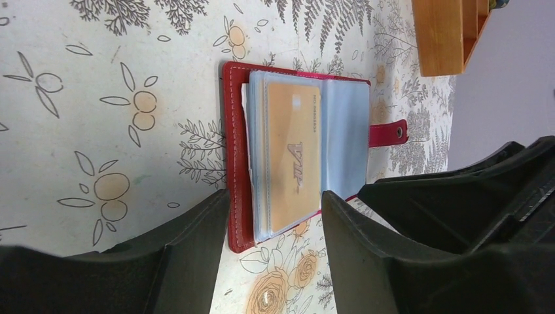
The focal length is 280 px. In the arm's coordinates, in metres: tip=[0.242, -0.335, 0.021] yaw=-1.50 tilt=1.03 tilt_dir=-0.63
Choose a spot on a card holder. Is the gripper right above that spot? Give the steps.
Card holder: at (386, 134)
Going straight down, the gripper lands at: (258, 191)
Error right in the image ≈ 0.141 m
Error up in the image ≈ 0.026 m
Image right, in the arm's axes = (cos(yaw), sin(yaw)) = (cos(-1.50), sin(-1.50)) = (0.071, -0.997)
Image up, in the arm's axes = (-sin(yaw), cos(yaw)) = (0.997, 0.071)
Move = error right × image right + error up × image up = 0.141 × (0.071, -0.997) + 0.026 × (0.997, 0.071) = (0.036, -0.139) m
Target = tip + move = (0.242, -0.335) + (0.036, -0.139) = (0.278, -0.474) m
Length of the move = √(0.036² + (-0.139)²) = 0.144 m
Lined up (within 0.02 m)? 0.144 ≥ 0.02, so no
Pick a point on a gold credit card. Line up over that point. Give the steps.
Gold credit card: at (294, 99)
Going straight down, the gripper lands at: (258, 191)
Error right in the image ≈ 0.029 m
Error up in the image ≈ 0.051 m
Image right, in the arm's axes = (cos(yaw), sin(yaw)) = (cos(-1.50), sin(-1.50)) = (0.071, -0.997)
Image up, in the arm's axes = (-sin(yaw), cos(yaw)) = (0.997, 0.071)
Move = error right × image right + error up × image up = 0.029 × (0.071, -0.997) + 0.051 × (0.997, 0.071) = (0.053, -0.025) m
Target = tip + move = (0.242, -0.335) + (0.053, -0.025) = (0.295, -0.360) m
Length of the move = √(0.053² + (-0.025)²) = 0.059 m
Already lined up (within 0.02 m)? 0.059 ≥ 0.02, so no
